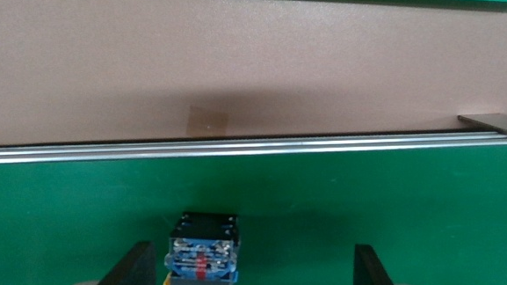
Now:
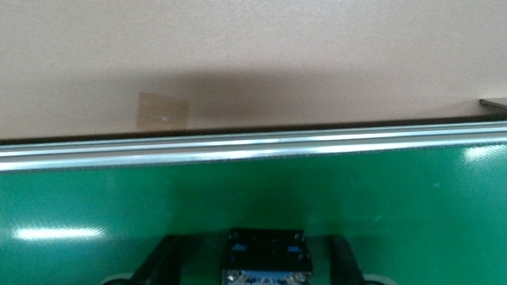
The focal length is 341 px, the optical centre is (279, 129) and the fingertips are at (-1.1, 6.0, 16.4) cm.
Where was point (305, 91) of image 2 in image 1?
[319, 107]
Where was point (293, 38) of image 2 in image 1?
[310, 66]
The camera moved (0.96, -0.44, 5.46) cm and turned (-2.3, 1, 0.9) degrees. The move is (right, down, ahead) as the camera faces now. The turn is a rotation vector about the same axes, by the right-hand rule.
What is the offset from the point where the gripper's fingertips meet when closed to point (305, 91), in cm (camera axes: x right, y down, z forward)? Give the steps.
Same point in image 1: (319, 107)
Lens distortion: small
Without the rotation = (319, 107) rotated by (2.3, -1, -0.9) degrees = (313, 93)
Disparity in x = 313 − 305 = 8 px, too small to triangulate
Depth ≈ 19.9 cm
Right of the camera = (x − centre x) × depth / focal length = (305 − 279) × 19.9 / 341 = 1.5 cm
Down from the camera = (y − centre y) × depth / focal length = (91 − 129) × 19.9 / 341 = -2.2 cm
Offset = (right, down, depth) − fingertips = (1.5, -2.2, 19.9) − (-1.1, 6.0, 16.4) = (2.6, -8.2, 3.5) cm
If I closed now, would that point be between the fingertips? no
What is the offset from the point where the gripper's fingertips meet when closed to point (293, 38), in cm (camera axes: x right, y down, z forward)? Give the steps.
Same point in image 1: (310, 66)
Lens distortion: small, but the parallax is too slight for a reliable depth
Depth ≈ 19.1 cm
Right of the camera = (x − centre x) × depth / focal length = (293 − 279) × 19.1 / 341 = 0.8 cm
Down from the camera = (y − centre y) × depth / focal length = (38 − 129) × 19.1 / 341 = -5.1 cm
Offset = (right, down, depth) − fingertips = (0.8, -5.1, 19.1) − (-1.1, 6.0, 16.4) = (1.9, -11.1, 2.7) cm
If I closed now, would that point be between the fingertips? no
